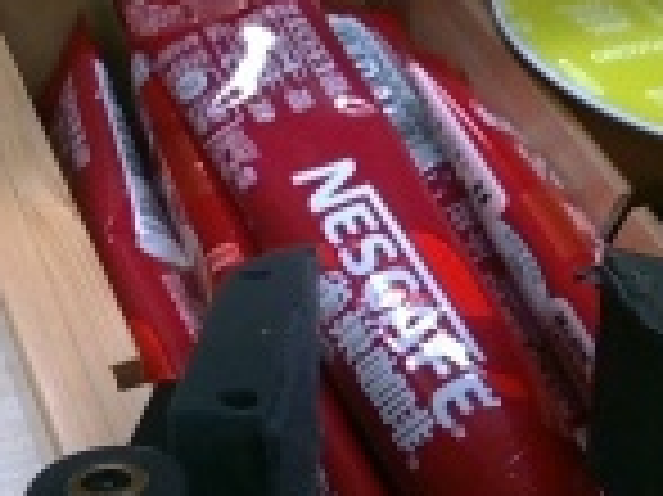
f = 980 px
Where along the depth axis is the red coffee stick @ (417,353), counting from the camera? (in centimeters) Its depth is about 10.7 centimeters.
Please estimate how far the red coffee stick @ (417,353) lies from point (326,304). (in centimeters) My estimate is 1.3 centimeters.
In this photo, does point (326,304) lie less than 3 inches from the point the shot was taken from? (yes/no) No
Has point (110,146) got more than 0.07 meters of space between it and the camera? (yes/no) Yes
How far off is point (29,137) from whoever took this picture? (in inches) Depth: 5.0 inches.
